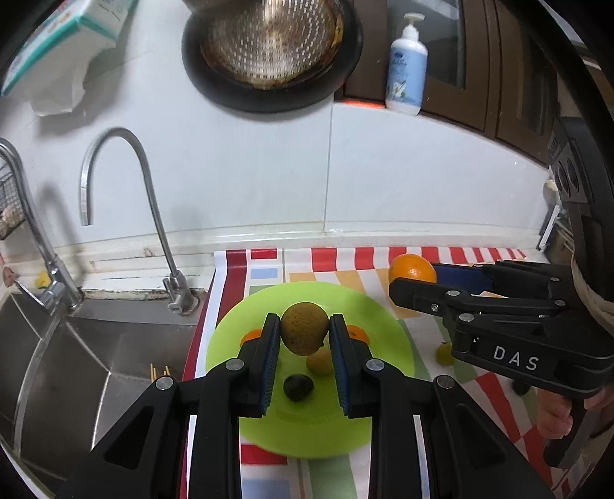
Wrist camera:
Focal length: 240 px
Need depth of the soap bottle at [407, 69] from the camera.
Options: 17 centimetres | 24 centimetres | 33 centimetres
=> 24 centimetres
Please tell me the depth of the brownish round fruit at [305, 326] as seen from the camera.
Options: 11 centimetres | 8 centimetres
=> 11 centimetres
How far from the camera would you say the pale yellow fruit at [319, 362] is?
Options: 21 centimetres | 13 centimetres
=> 21 centimetres
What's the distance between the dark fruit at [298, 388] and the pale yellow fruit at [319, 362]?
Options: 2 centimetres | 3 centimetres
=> 3 centimetres
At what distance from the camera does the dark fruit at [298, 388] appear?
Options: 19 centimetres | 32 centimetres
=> 19 centimetres
